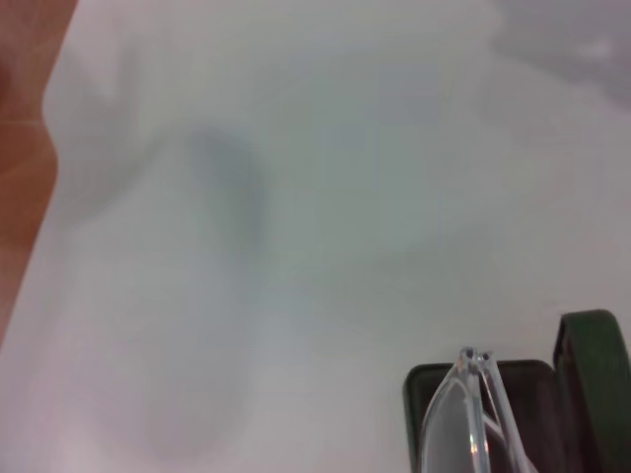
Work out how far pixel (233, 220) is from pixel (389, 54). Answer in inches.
5.3
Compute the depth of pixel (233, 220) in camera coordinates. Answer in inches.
11.4
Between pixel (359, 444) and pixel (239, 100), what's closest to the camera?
pixel (359, 444)
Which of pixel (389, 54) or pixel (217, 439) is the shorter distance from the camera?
pixel (217, 439)
